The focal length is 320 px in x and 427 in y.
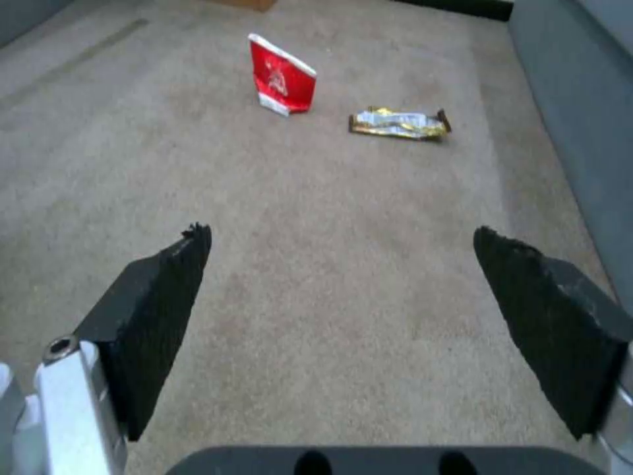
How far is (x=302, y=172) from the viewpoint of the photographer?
56.0 centimetres

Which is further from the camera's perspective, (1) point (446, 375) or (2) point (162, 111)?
(2) point (162, 111)

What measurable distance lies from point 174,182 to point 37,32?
662 millimetres

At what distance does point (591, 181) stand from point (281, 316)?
1.725 feet

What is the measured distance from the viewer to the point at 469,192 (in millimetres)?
558

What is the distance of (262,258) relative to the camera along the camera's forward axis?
1.447 ft

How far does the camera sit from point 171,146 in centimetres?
58.0

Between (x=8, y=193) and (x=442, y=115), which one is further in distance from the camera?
(x=442, y=115)

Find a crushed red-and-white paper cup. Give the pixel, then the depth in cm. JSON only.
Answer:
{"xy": [281, 82], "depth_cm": 65.3}

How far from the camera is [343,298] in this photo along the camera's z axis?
16.21 inches

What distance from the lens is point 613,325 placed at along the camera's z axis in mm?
73

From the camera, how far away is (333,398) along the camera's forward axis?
33.7cm

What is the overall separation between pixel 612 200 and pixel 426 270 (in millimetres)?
286

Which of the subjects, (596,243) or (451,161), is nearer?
(596,243)

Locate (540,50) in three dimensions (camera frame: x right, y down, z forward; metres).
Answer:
(0.550, -0.347, 0.783)

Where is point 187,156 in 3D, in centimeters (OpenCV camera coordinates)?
(-23.0, -10.8, 56.7)

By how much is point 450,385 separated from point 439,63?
0.750m

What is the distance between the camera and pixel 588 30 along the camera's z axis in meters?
0.577
